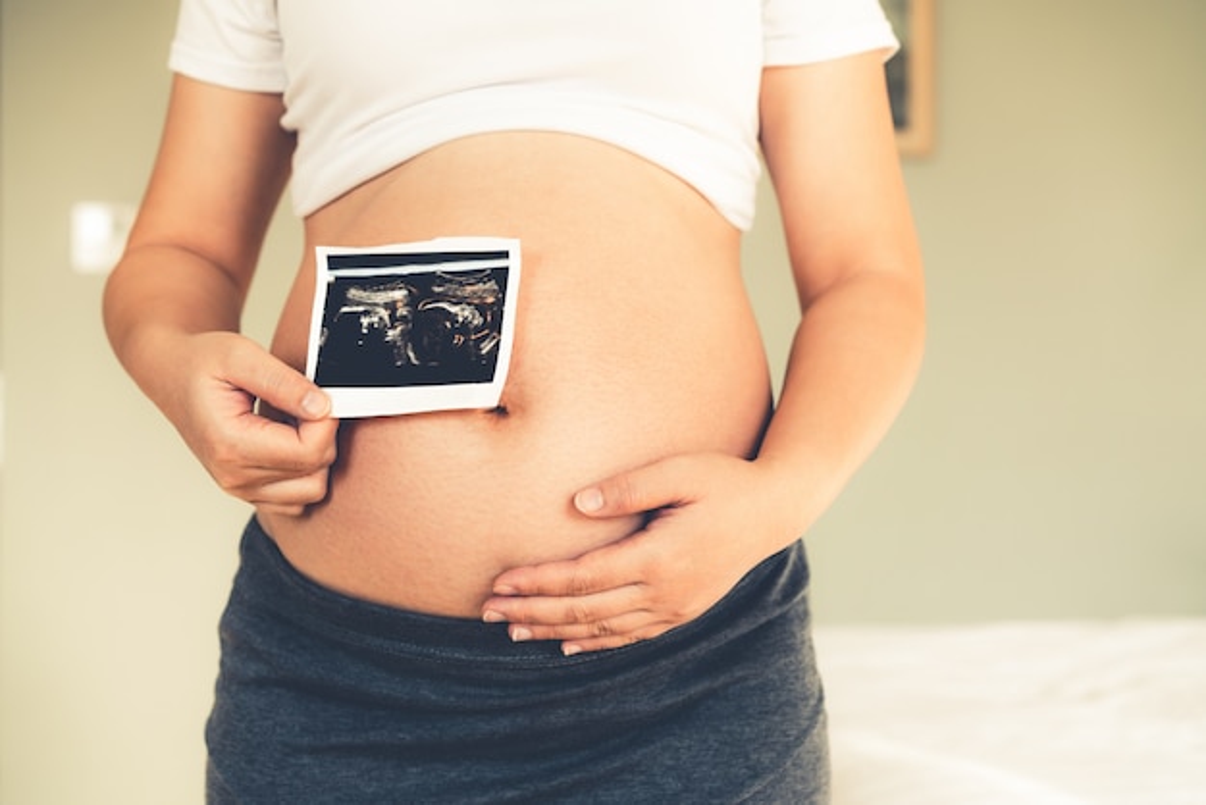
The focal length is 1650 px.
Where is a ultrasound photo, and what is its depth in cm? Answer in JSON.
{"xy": [415, 326], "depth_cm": 84.0}
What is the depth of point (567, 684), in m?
0.834
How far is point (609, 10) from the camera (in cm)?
92.2
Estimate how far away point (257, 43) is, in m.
0.997
